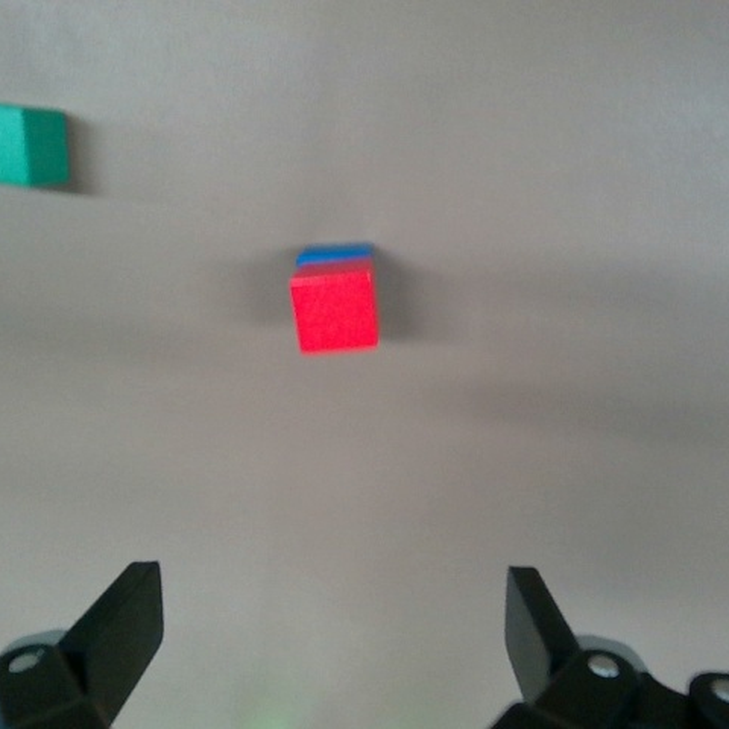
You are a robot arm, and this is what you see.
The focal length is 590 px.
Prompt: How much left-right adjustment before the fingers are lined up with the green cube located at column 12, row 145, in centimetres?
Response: Left 22.2 centimetres.

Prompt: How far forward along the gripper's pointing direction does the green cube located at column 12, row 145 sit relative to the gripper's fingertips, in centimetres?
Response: 23.4 centimetres.

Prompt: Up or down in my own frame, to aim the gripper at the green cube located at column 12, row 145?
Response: Up.

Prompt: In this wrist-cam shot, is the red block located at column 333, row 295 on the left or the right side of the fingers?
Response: Left.

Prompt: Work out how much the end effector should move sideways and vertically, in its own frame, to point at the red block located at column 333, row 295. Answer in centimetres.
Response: Left 1.5 centimetres / up 8.0 centimetres.

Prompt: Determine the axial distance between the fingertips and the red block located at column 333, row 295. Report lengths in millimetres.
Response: 202 millimetres.

